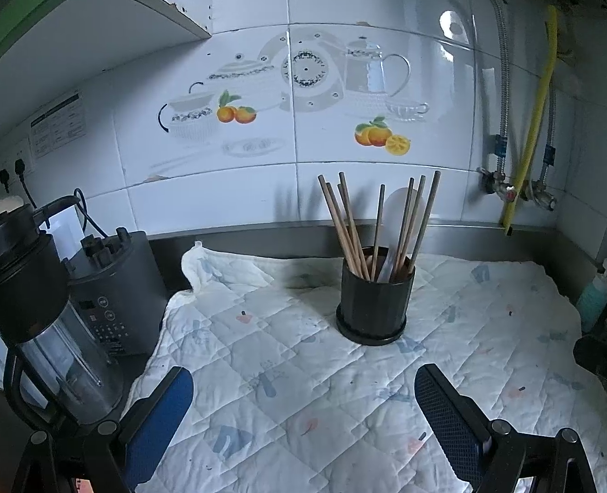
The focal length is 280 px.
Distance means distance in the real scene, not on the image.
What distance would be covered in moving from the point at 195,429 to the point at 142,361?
16.3 centimetres

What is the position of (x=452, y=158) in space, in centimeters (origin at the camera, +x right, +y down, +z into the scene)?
(27.6, -17.4, 46.1)

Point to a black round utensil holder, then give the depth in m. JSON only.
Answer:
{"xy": [372, 300], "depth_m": 0.358}

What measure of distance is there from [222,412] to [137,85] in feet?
1.763

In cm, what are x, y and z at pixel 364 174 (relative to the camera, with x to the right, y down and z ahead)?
(10.7, -12.8, 48.0)

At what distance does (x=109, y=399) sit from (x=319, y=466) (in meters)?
0.305

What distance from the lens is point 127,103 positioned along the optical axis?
390 millimetres

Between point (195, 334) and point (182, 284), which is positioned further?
point (182, 284)

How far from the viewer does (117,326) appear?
34.2 cm

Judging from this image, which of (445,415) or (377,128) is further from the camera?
(377,128)

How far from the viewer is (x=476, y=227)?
49.7cm

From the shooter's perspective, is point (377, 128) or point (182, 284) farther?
point (182, 284)

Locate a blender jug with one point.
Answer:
[40, 316]

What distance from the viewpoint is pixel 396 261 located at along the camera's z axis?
1.306 ft

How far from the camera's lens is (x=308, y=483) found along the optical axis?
8.44 inches

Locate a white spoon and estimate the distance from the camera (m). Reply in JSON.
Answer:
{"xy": [398, 224], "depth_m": 0.420}

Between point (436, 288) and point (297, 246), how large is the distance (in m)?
0.280

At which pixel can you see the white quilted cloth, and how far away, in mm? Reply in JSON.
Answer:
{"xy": [301, 426], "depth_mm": 278}

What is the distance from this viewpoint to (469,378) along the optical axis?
31.6 cm

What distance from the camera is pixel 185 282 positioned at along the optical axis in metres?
0.515

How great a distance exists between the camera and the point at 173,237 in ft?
1.609
